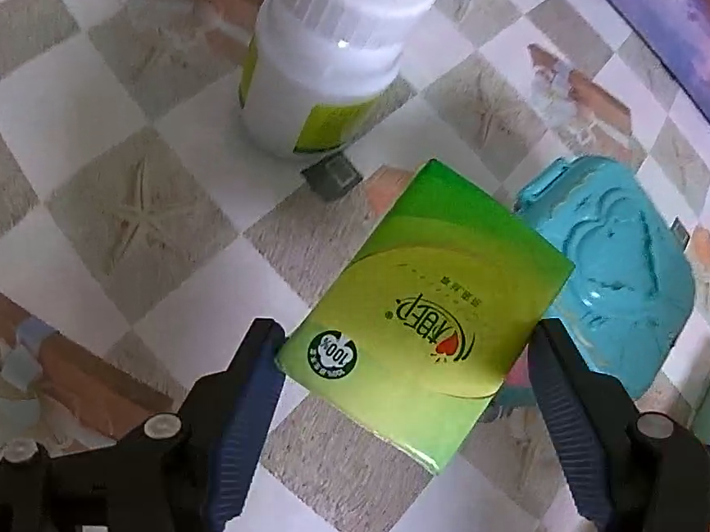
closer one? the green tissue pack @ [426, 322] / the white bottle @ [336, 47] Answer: the green tissue pack
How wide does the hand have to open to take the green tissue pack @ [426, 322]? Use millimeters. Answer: about 45 millimeters
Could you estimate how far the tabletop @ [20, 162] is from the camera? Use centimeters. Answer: about 17.3 centimeters
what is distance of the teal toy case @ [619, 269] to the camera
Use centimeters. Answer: about 16.4 centimeters
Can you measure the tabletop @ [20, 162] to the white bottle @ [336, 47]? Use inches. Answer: about 5.9 inches
